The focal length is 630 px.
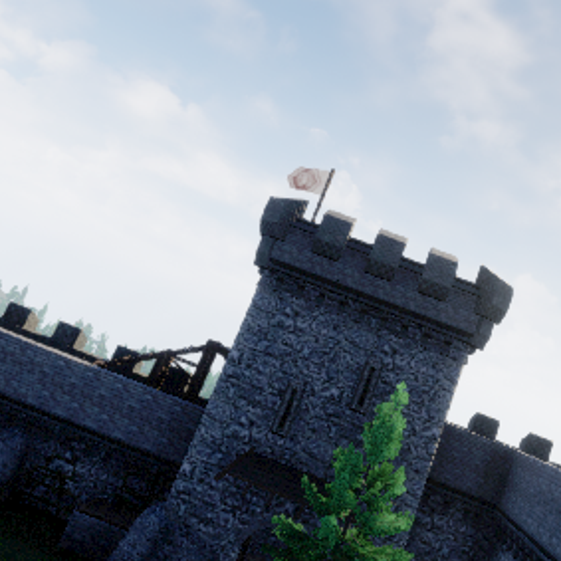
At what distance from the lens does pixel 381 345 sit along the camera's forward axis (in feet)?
92.9

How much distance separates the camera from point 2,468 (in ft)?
105

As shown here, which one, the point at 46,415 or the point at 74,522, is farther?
the point at 46,415

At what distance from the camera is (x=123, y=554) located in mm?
27791

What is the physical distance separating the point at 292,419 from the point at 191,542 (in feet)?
20.2

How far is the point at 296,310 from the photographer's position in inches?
1141

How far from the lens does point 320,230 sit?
2835 centimetres

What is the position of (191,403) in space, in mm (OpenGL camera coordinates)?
(-3968, -5882, -32818)

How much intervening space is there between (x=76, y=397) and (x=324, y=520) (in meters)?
17.7

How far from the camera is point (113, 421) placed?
32357 mm

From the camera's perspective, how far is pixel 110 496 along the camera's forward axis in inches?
1275

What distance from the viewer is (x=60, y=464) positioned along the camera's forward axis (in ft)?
108

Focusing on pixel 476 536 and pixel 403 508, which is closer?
pixel 403 508

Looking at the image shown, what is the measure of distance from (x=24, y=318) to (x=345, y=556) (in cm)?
2535

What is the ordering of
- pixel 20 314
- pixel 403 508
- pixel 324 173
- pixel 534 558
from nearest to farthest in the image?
pixel 534 558
pixel 403 508
pixel 324 173
pixel 20 314

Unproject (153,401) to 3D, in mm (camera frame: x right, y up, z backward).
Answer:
(-5630, -5623, -32268)

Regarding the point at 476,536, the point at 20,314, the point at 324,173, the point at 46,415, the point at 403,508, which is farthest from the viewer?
the point at 20,314

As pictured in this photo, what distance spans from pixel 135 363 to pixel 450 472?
17804 millimetres

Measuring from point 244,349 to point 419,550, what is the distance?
39.9ft

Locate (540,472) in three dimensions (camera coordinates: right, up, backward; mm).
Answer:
(10273, -7533, -24406)

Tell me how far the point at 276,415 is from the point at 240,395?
5.81ft

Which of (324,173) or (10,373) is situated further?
(324,173)

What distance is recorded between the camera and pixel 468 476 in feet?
96.6
